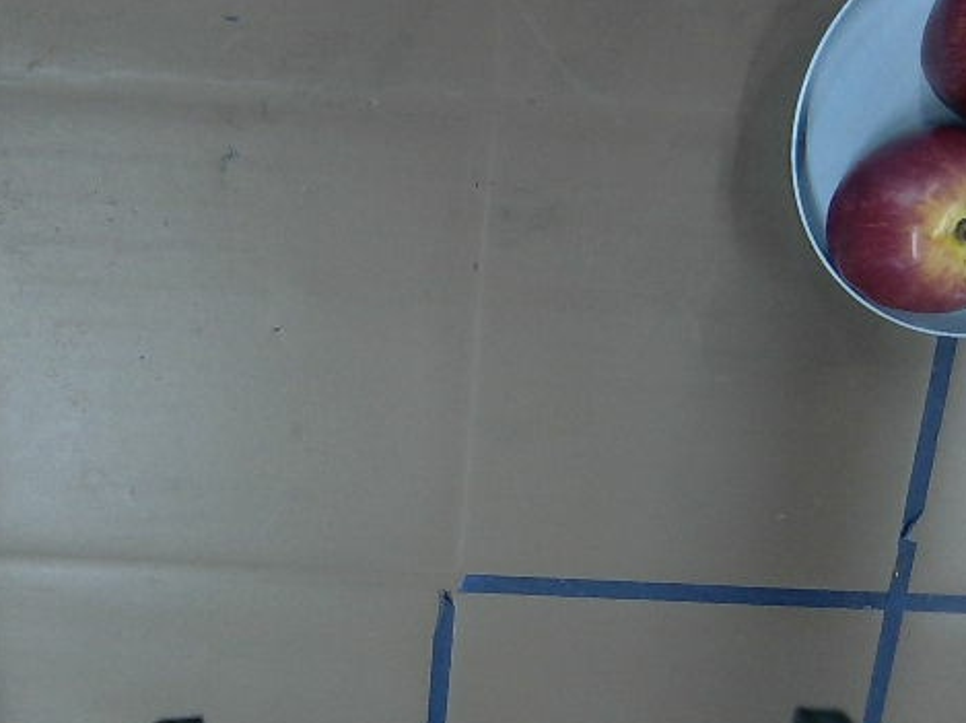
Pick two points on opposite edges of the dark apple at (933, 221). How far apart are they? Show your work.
True size ≈ 7.6 cm
Edges: (912, 134), (956, 310)
Size in pixels = √((956 − 912)² + (310 − 134)²) = 181 px
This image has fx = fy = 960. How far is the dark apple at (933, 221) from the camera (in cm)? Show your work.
Depth = focal length × true size ÷ size in pixels = 960 × 7.6 ÷ 181 = 40.3 cm
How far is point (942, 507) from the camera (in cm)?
49.1
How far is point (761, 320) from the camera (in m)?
0.464
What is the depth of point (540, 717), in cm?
51.8
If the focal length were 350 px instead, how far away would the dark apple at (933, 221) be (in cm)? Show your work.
Depth = focal length × true size ÷ size in pixels = 350 × 7.6 ÷ 181 = 14.7 cm
